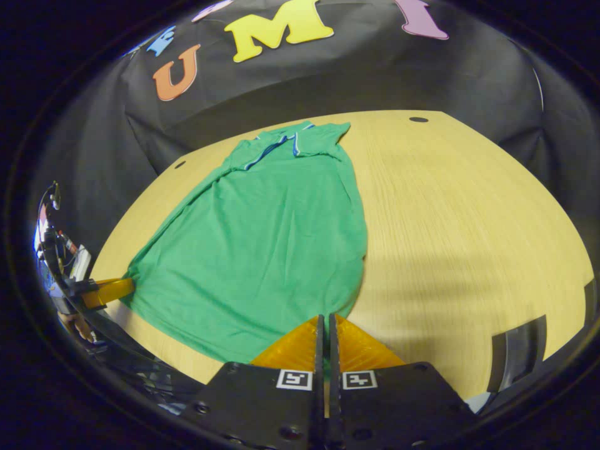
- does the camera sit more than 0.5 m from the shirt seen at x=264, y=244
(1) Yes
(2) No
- (2) No
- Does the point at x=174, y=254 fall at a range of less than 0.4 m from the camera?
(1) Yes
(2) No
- (1) Yes
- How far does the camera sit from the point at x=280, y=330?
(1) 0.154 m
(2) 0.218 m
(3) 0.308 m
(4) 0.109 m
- (1) 0.154 m
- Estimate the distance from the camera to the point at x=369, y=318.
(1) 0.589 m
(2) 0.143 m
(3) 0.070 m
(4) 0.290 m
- (2) 0.143 m
